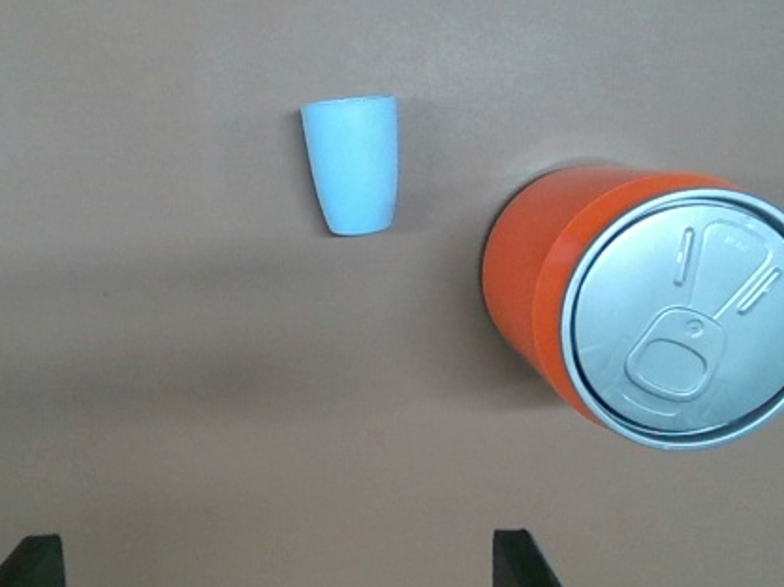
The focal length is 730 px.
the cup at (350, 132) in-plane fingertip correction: right: 0.032 meters; up: 0.123 meters
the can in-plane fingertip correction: right: 0.219 meters; up: 0.017 meters
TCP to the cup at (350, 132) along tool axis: 0.404 meters
